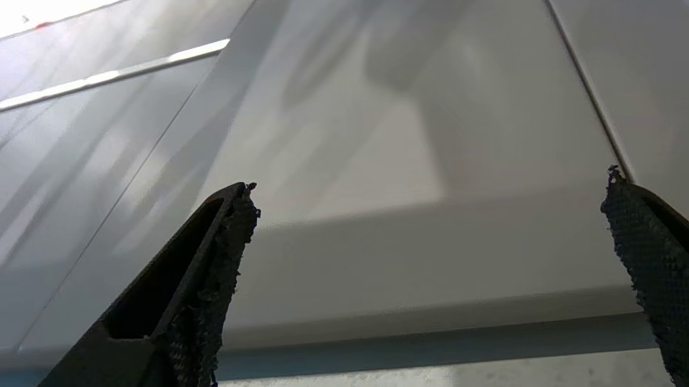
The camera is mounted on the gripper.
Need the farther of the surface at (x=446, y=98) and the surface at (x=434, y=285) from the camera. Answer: surface at (x=446, y=98)
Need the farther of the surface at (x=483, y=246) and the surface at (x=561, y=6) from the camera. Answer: surface at (x=561, y=6)
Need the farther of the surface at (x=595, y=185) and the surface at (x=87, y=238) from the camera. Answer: surface at (x=87, y=238)
